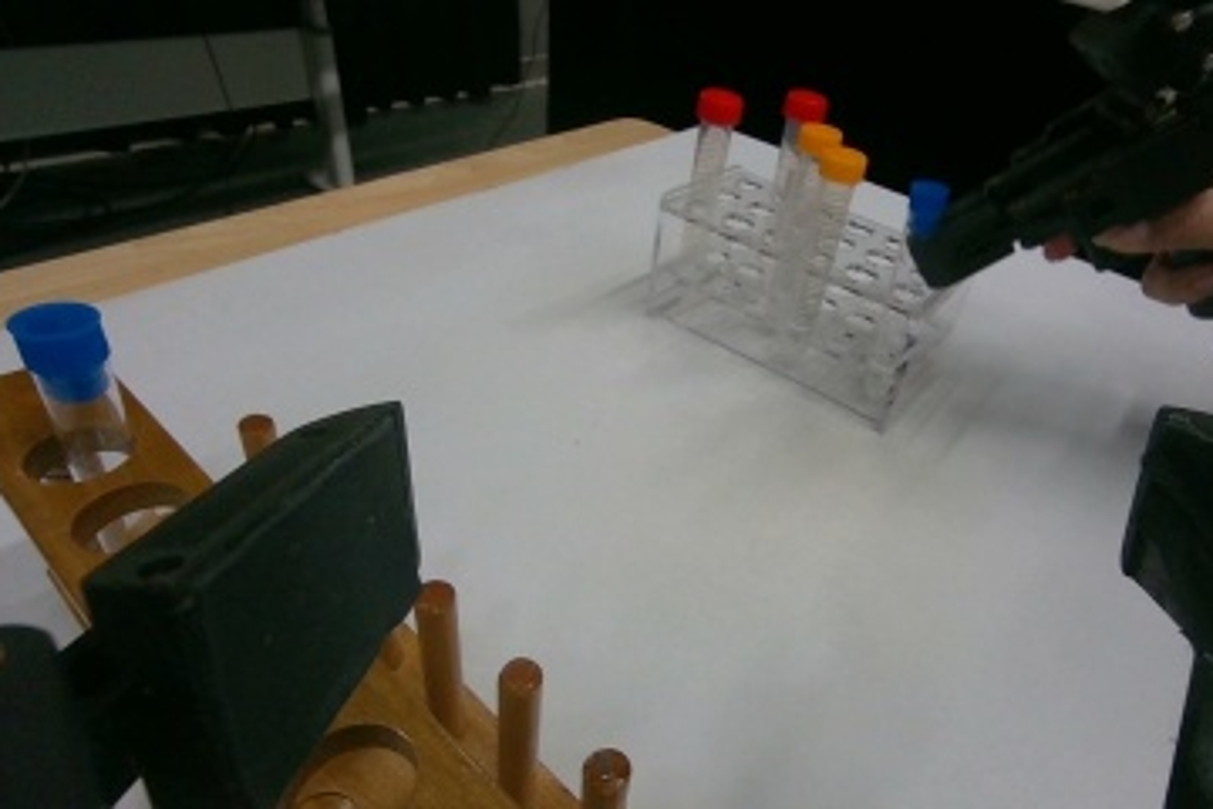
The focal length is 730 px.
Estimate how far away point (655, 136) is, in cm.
73.4
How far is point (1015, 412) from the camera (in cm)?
40.3
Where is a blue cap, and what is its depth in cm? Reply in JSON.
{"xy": [58, 332], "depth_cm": 16.3}
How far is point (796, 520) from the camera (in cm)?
31.6
